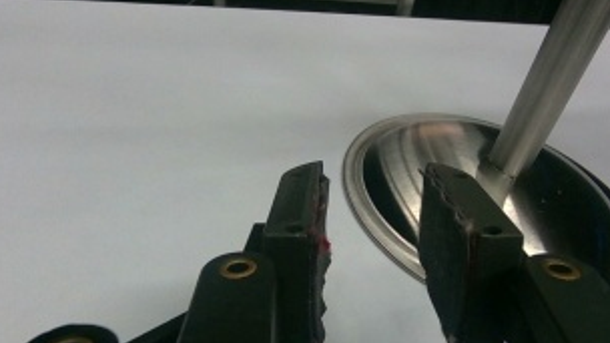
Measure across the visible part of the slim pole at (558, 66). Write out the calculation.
Real size: about 1.9 cm
Edges: (536, 54), (580, 78)
Apparent size = sqrt((580 - 536)^2 + (78 - 54)^2) = 50 px
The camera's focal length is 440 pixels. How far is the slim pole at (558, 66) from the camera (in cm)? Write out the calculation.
Distance from the camera = focal length * real size / apparent size = 440 * 1.9 / 50 = 16.7 cm
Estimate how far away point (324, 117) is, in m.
0.250
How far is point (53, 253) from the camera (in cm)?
15.0
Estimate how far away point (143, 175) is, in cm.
18.8
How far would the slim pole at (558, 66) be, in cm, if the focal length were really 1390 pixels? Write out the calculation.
Distance from the camera = focal length * real size / apparent size = 1390 * 1.9 / 50 = 52.8 cm
